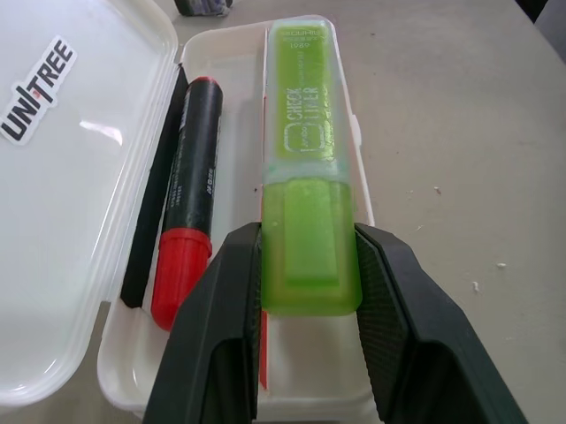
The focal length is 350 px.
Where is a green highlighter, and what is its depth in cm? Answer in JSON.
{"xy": [309, 267], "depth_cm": 8.9}
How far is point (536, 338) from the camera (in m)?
0.109
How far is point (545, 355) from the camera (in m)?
0.106
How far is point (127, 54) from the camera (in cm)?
17.3
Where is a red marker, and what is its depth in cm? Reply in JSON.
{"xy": [186, 247], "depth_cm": 12.1}
